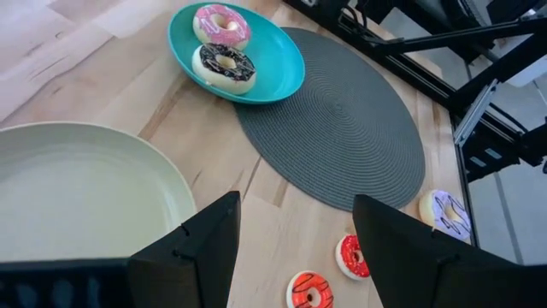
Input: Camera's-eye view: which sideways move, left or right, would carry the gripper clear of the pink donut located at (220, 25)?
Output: right
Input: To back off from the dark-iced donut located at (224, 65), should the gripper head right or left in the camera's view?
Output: right
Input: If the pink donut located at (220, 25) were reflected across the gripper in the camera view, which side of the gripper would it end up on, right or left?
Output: right
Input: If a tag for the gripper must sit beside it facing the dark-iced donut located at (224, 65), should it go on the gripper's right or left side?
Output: left
